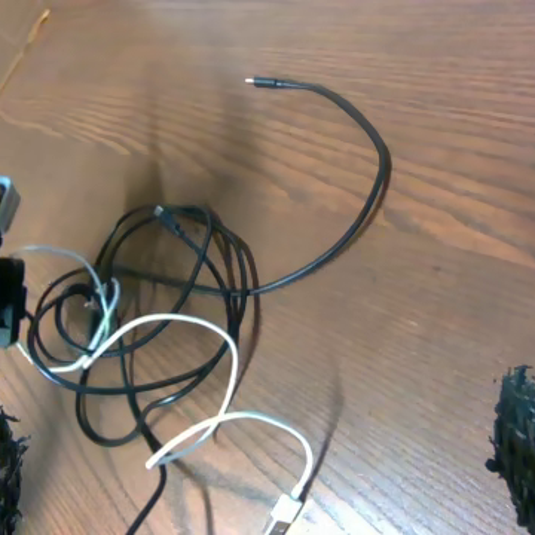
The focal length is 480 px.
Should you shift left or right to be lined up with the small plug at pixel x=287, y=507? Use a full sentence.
To reach the small plug at pixel x=287, y=507, the hand has to go right.
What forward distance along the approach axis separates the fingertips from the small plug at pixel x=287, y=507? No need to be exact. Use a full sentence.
The forward distance from the fingertips along the tool axis to the small plug at pixel x=287, y=507 is 126 mm.
